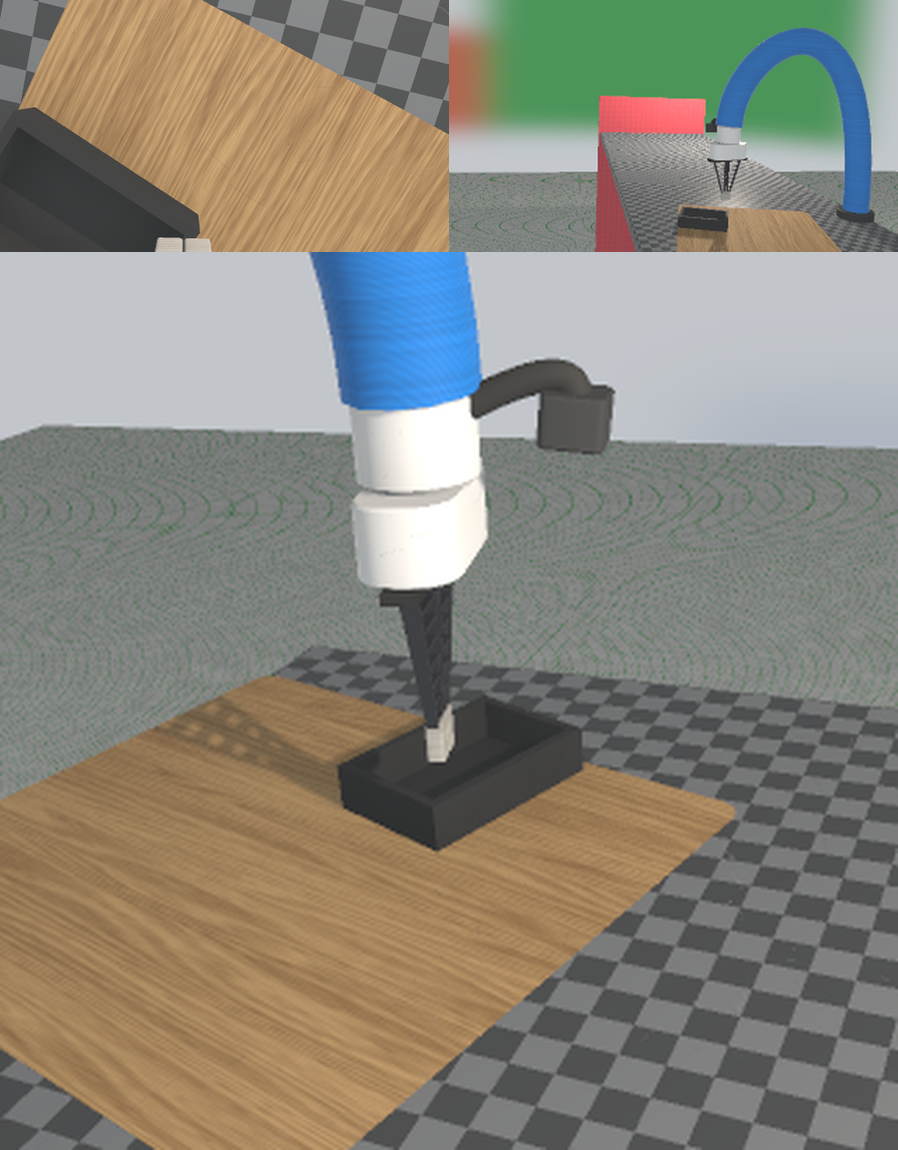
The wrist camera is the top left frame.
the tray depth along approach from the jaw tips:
4.8 centimetres
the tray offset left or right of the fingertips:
left by 6.9 centimetres
